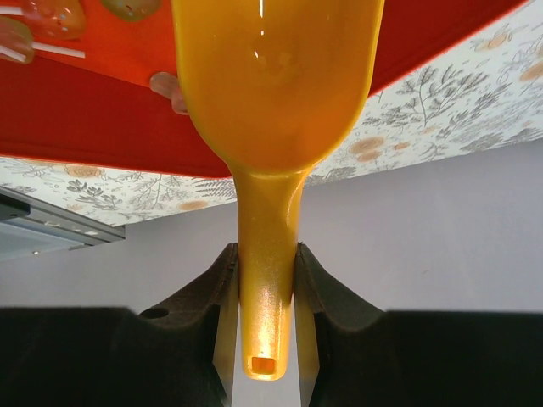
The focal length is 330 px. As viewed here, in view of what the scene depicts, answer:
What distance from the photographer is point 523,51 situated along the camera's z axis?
0.818 feet

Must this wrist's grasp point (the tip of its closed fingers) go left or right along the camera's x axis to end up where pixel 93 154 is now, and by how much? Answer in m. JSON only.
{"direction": "left", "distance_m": 0.084}

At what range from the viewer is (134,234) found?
527mm

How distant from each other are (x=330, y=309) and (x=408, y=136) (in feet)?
1.103

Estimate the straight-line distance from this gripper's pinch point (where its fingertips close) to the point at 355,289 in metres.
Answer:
0.376

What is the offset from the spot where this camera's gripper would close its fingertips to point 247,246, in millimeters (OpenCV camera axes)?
(-7, -5, -31)

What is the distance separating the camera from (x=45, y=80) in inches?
5.90

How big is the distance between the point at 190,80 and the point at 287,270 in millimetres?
71

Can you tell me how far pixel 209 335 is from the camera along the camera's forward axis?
0.211 ft

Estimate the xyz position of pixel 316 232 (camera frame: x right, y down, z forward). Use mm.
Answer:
(67, 38, 505)

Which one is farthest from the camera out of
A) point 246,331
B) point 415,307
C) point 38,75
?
point 415,307

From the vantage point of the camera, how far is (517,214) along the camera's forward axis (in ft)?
1.671

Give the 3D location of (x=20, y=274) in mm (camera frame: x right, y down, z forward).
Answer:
(-401, 107, 526)

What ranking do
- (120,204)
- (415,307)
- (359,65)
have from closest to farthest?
(359,65) < (120,204) < (415,307)

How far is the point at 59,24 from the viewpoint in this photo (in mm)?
140

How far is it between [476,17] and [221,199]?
374mm

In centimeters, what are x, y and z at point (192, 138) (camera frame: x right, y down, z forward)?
(-4.5, -3.9, 19.0)

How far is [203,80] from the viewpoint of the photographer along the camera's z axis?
0.313ft

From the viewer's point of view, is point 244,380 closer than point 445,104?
No

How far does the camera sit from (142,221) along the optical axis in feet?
1.729

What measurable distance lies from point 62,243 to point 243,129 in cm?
50.9

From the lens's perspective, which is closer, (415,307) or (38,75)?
(38,75)

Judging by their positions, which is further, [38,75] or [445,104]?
[445,104]

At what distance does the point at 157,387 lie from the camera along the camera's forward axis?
46mm

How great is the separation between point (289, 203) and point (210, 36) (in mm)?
56

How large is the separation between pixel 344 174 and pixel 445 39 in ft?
1.108

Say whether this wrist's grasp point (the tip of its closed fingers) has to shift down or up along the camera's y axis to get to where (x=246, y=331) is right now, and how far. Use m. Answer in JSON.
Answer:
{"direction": "down", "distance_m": 0.028}
